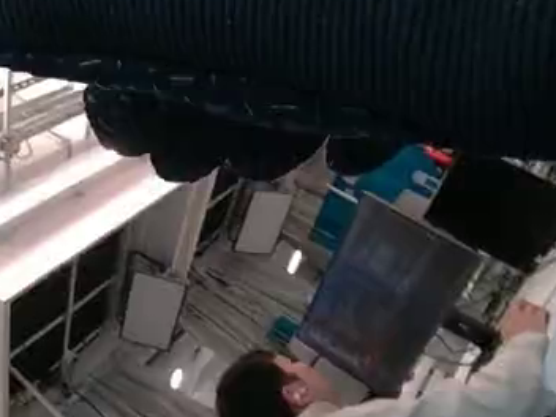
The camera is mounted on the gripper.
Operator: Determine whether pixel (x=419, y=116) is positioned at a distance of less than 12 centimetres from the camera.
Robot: yes
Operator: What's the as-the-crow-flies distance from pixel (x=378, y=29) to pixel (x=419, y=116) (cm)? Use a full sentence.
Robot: The straight-line distance between pixel (x=378, y=29) and pixel (x=419, y=116) is 1 centimetre.
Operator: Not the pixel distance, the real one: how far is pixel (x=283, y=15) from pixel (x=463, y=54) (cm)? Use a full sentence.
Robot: The real-world distance between pixel (x=283, y=15) and pixel (x=463, y=54) is approximately 2 centimetres.
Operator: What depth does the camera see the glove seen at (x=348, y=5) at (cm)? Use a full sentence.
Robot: Along the camera's viewing axis, the glove seen at (x=348, y=5) is 6 centimetres out.
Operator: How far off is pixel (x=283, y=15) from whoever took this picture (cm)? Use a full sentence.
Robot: The distance from the camera to pixel (x=283, y=15) comes out to 7 centimetres.
